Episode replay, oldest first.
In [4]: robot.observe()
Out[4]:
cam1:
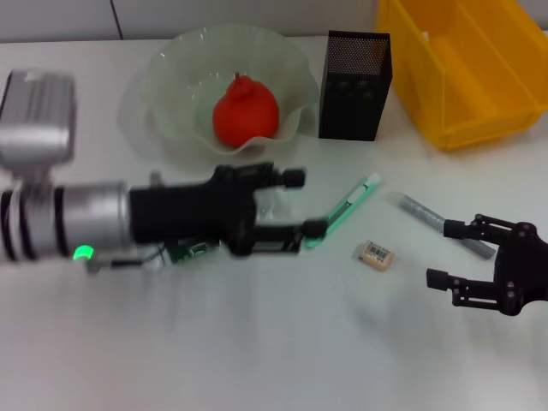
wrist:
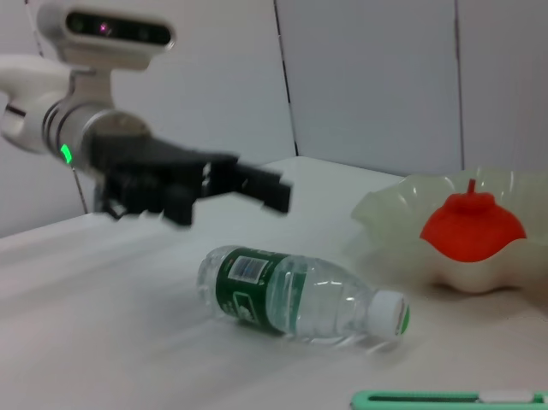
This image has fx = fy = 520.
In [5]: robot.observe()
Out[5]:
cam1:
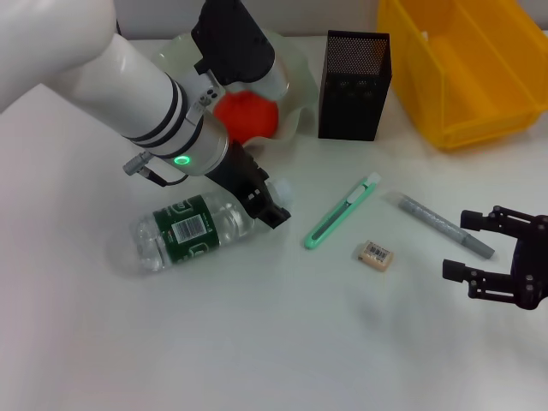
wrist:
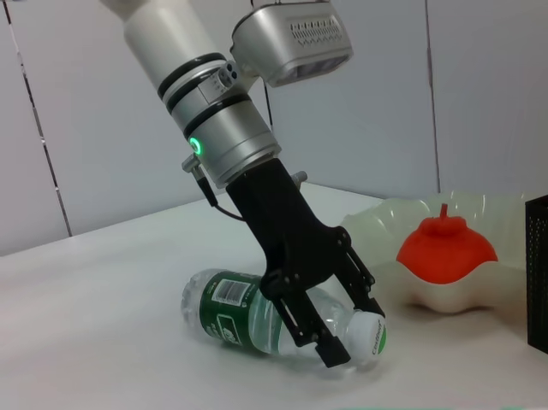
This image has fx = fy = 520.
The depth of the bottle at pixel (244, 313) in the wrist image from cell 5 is 40.8cm.
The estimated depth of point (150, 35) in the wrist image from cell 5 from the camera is 34.9cm.
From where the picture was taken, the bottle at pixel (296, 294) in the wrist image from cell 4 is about 38.2cm away.
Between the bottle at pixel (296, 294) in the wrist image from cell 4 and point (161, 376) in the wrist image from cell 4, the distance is 11.7cm.
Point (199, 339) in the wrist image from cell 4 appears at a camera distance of 43.2cm.
